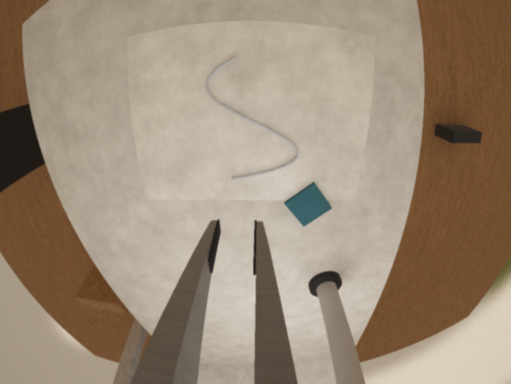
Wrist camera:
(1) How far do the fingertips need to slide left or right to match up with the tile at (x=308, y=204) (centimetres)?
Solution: Maybe 10.7 centimetres right.
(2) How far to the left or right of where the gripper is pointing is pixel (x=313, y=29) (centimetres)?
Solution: That's 9.8 centimetres right.
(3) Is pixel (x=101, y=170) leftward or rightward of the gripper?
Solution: Pixel (x=101, y=170)? left.
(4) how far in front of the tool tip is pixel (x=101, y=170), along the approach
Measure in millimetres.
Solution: Pixel (x=101, y=170): 270 millimetres.
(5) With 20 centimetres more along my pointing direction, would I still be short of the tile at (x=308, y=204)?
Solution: yes
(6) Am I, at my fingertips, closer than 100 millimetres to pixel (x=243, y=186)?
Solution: no
